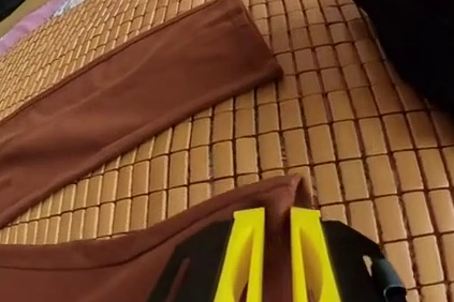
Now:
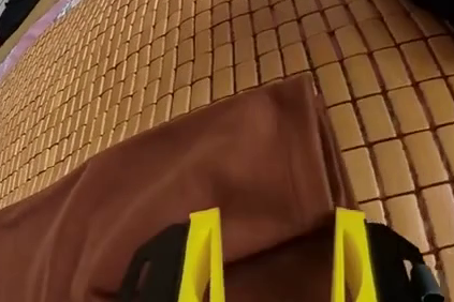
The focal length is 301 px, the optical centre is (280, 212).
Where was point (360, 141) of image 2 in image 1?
[338, 199]
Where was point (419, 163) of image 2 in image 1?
[384, 221]
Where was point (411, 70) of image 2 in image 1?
[389, 139]
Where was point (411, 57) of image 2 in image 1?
[390, 128]
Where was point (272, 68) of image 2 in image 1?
[269, 119]
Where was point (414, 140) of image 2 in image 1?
[383, 202]
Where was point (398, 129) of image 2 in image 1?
[371, 191]
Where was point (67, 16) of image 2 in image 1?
[64, 16]
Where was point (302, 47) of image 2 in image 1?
[297, 104]
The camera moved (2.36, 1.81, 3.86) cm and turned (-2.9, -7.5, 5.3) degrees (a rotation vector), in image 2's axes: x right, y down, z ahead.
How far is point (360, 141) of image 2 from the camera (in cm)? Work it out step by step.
Match in image 1: (338, 199)
Lens distortion: small
Without the rotation = (338, 199) rotated by (2.9, 7.5, -5.3) degrees = (378, 176)
Shift in y = 176 - 141 = 35 px
Pixels from centre = 176 - 212 = -36 px
Depth = (focal length × move down - pixels from centre × move ahead) / shift = (301 × 1.81 - (-36) × 3.86) / 35 = (544.81 - (-138.96)) / 35 = 683.77 / 35 = 19.5 cm
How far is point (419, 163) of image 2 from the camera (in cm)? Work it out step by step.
Match in image 1: (384, 221)
Lens distortion: too large to triangulate
Depth by eye ≈ 17.8 cm
